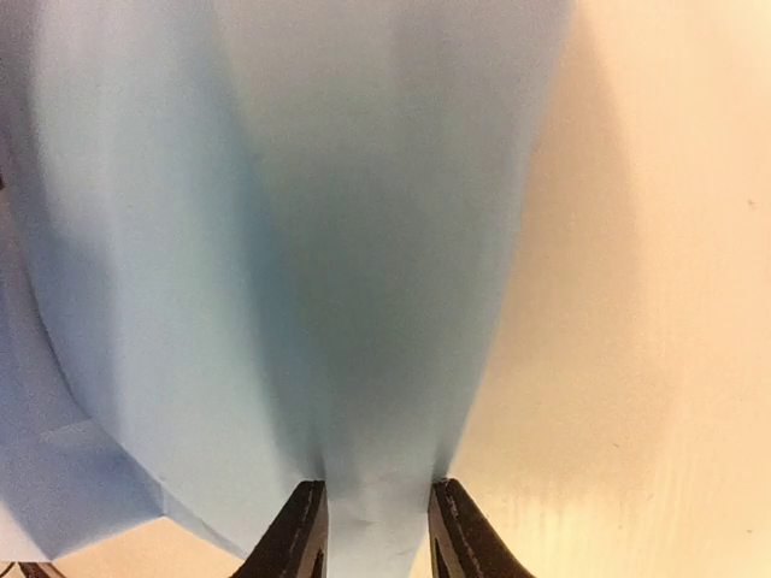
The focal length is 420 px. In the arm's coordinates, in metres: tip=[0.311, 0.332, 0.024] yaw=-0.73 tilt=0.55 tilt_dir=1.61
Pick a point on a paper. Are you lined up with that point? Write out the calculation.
Paper: at (266, 193)
Spot straight below the gripper: (415, 457)
Offset right in the picture ~ -0.045 m
Offset up in the picture ~ 0.078 m
Picture right, in the arm's axes = (cos(yaw), sin(yaw)) = (cos(-0.73), sin(-0.73)) = (0.745, -0.667)
Picture up, in the arm's axes = (-sin(yaw), cos(yaw)) = (0.667, 0.745)
Move = offset right * picture right + offset up * picture up = -0.045 * (0.745, -0.667) + 0.078 * (0.667, 0.745) = (0.019, 0.088) m
Target = tip + move = (0.311, 0.332) + (0.019, 0.088) = (0.330, 0.420) m
Distance to move = sqrt(0.019**2 + 0.088**2) = 0.090 m
Lined up (within 0.02 m)? 0.090 >= 0.02, so no
